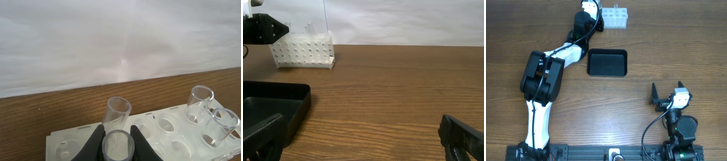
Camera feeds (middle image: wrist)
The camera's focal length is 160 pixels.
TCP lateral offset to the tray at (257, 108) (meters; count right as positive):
-0.24
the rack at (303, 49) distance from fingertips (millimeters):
416
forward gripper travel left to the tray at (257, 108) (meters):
0.19
